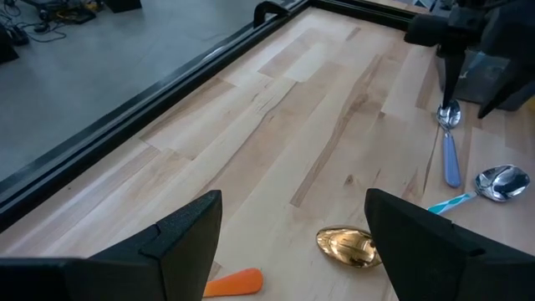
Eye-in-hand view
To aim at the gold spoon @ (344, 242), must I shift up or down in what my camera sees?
down

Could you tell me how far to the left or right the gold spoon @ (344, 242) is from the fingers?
65 millimetres to the right

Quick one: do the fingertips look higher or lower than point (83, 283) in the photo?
higher

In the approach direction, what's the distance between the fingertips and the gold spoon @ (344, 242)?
129 millimetres

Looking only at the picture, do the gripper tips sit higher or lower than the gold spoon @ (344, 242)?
higher

